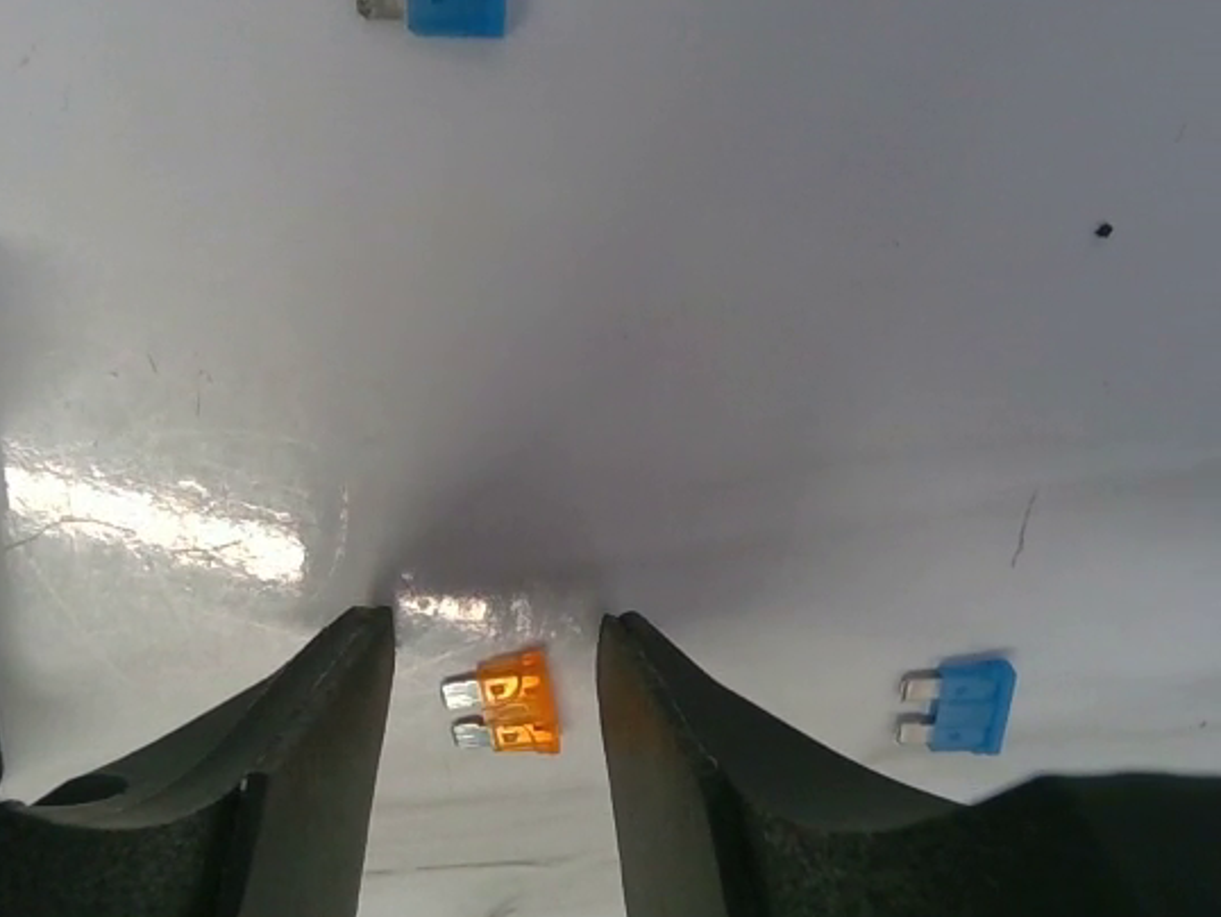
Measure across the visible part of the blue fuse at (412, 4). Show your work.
Actual span ≈ 1.9 cm
Edges: (357, 4), (507, 4)
Span in pixels = 507 - 357 = 150 px
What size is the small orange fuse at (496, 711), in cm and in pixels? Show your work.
Actual span ≈ 1.8 cm
Edges: (455, 722), (552, 698)
Span in pixels = √((552 - 455)² + (722 - 698)²) = 100 px
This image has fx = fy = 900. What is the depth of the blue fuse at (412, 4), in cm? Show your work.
Depth = focal length × actual span / span in pixels = 900 × 1.9 / 150 = 11.4 cm
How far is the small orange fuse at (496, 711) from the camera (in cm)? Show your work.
Depth = focal length × actual span / span in pixels = 900 × 1.8 / 100 = 16.2 cm
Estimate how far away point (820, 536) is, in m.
0.146
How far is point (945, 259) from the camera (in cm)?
12.7
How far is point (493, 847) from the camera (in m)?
0.173
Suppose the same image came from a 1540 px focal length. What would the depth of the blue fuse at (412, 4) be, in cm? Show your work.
Depth = focal length × actual span / span in pixels = 1540 × 1.9 / 150 = 19.5 cm
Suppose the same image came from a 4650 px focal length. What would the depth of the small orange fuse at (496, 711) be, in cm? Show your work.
Depth = focal length × actual span / span in pixels = 4650 × 1.8 / 100 = 83.7 cm
